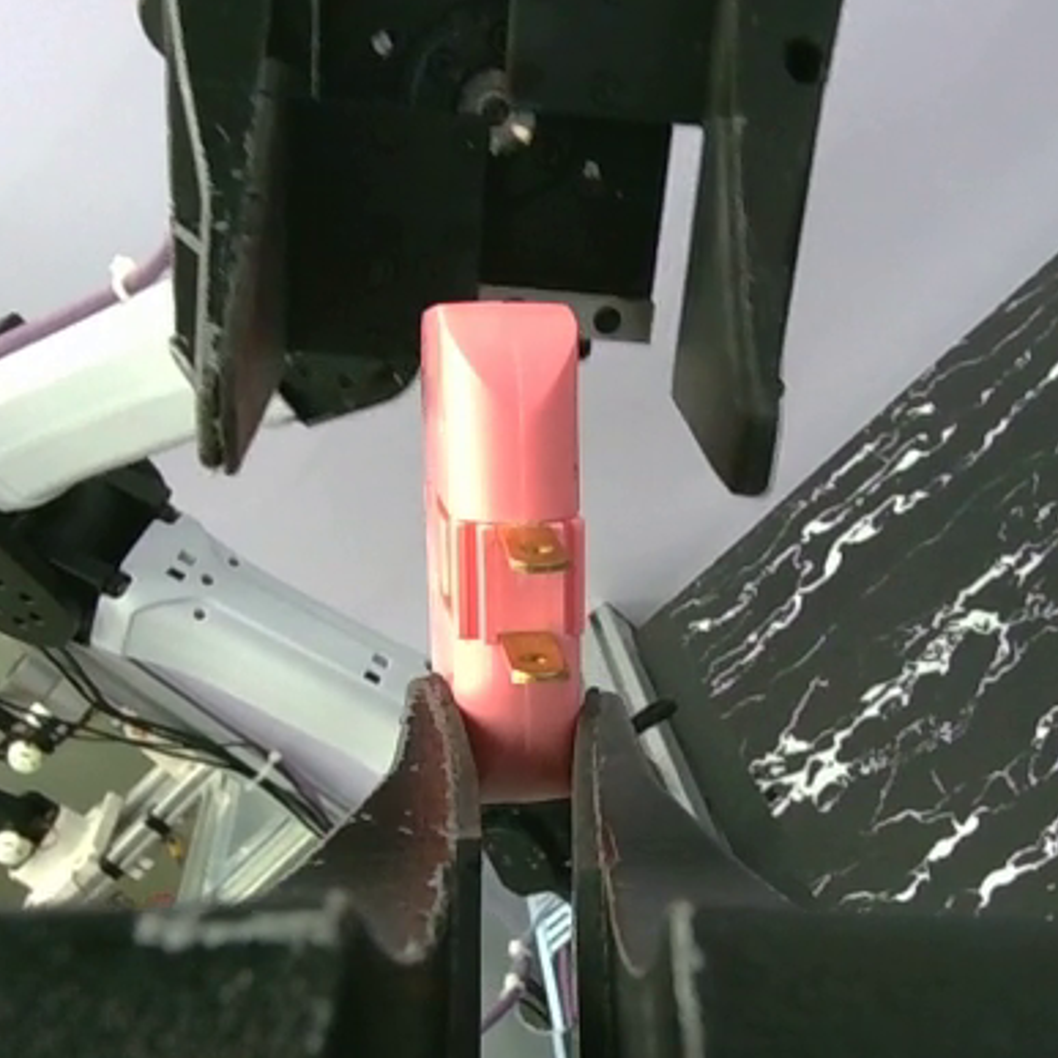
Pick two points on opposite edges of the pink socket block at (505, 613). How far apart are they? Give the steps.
True size: about 6.0 cm
Endpoints: (497, 301), (511, 801)
Size in the image = sqrt((511 - 497)^2 + (801 - 301)^2) = 500 px
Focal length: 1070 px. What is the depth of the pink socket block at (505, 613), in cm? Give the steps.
Distance = focal length * true size / size in the image = 1070 * 6.0 / 500 = 12.8 cm
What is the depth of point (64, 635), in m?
0.49
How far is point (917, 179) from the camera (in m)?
0.77
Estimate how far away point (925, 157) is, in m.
0.76
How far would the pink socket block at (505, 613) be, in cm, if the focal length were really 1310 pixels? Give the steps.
Distance = focal length * true size / size in the image = 1310 * 6.0 / 500 = 15.7 cm
